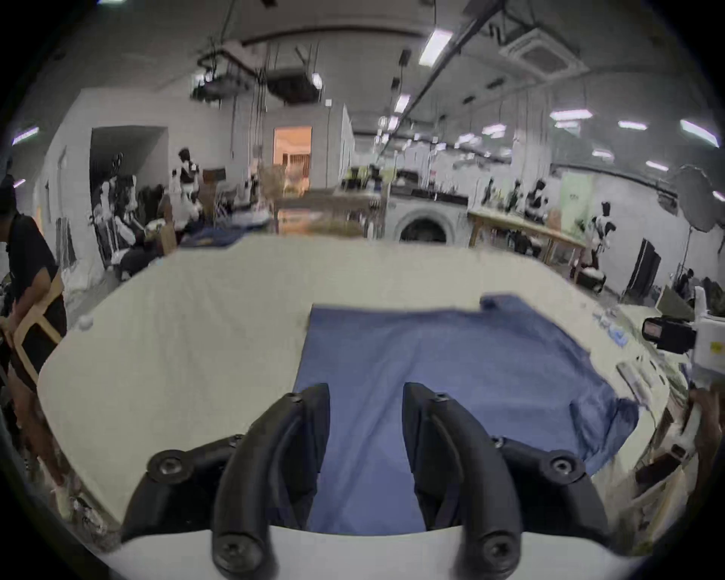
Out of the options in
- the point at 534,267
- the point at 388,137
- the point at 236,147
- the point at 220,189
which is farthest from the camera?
the point at 388,137

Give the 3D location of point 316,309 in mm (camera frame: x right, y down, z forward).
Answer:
(-94, 37, 429)

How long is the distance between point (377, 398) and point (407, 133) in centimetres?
843.0

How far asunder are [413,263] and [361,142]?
7.73 metres

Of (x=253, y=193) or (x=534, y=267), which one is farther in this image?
(x=253, y=193)

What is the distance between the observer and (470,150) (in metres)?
6.29

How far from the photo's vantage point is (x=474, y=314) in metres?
0.45

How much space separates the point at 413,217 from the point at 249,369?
4.450 feet

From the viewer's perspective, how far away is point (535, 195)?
3.04 meters

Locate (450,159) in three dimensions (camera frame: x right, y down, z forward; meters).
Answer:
(3.173, -4.744, 6.475)

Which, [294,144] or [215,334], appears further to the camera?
[294,144]

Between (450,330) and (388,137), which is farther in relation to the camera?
(388,137)

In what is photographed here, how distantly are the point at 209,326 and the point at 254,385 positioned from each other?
0.19m

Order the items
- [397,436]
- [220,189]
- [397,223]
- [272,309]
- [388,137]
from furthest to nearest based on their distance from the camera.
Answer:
1. [388,137]
2. [220,189]
3. [397,223]
4. [272,309]
5. [397,436]

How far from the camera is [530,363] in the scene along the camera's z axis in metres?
0.34

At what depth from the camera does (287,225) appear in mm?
1830

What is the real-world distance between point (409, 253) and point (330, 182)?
5760 mm

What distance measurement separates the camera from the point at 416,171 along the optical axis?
6.78 m

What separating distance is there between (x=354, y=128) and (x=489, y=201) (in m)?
5.22

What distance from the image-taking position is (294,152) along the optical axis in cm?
530.0

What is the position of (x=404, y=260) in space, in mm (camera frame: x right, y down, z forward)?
(155, -113, 791)

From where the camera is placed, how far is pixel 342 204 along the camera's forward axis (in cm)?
146.4

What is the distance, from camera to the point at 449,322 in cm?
43.5
